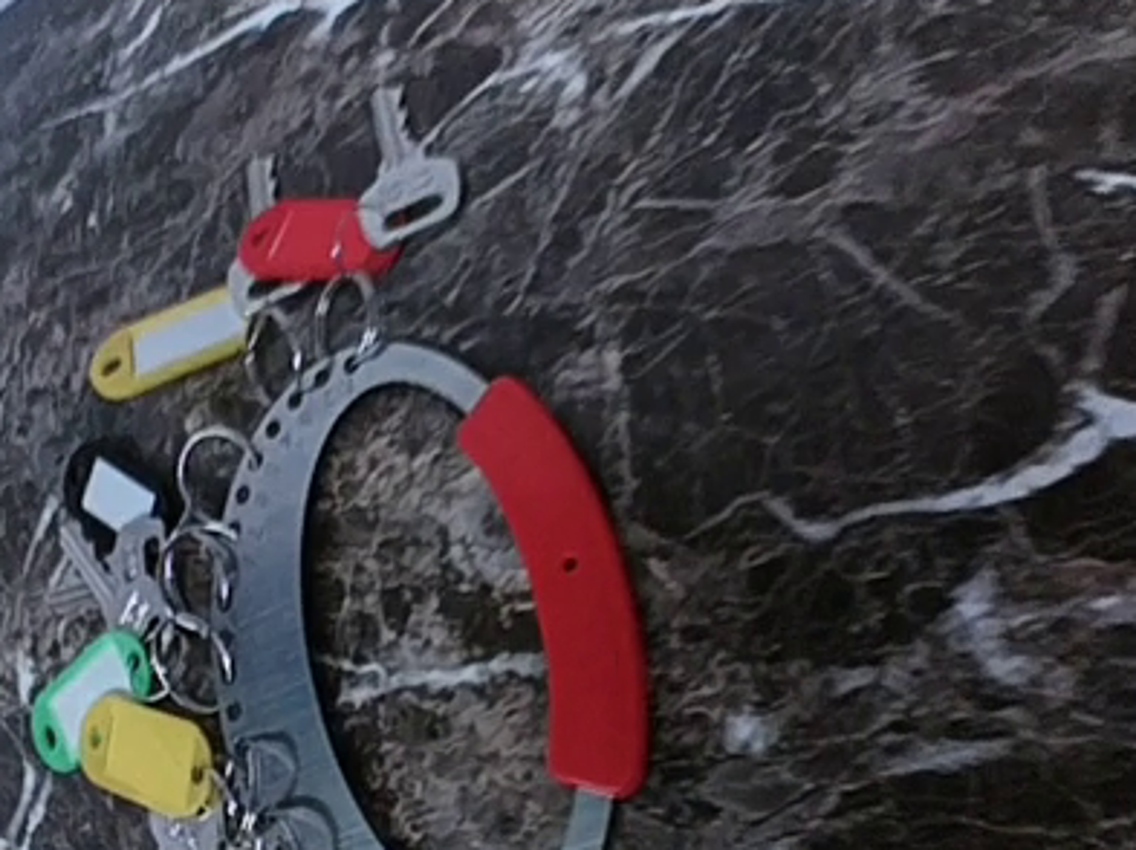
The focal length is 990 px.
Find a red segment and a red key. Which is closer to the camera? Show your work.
Red segment: at (539, 478), depth: about 18.2 cm
Red key: at (307, 241), depth: about 21.8 cm
Compare the depths: 18.2 < 21.8
Answer: red segment
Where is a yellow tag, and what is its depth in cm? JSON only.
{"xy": [140, 753], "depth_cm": 20.9}
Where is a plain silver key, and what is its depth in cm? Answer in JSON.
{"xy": [417, 195], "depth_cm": 21.0}
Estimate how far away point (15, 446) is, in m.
0.263
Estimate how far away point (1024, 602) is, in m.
0.146
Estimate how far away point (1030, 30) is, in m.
0.163
